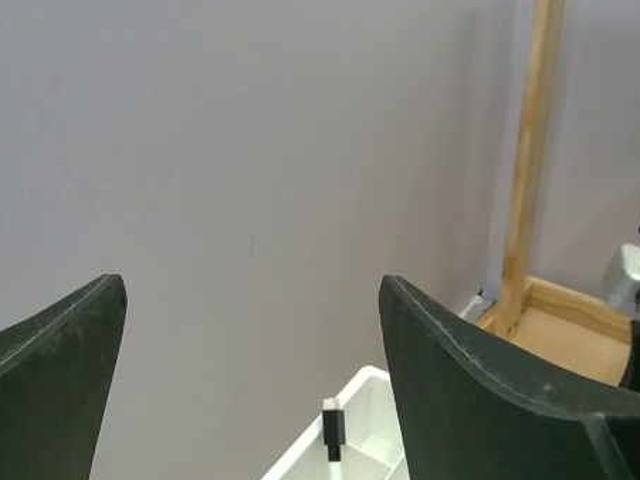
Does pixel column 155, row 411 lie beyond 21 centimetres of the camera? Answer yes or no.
Yes.
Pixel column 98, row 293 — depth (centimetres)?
Roughly 12.8 centimetres.
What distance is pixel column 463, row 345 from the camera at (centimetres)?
Roughly 9.8 centimetres.
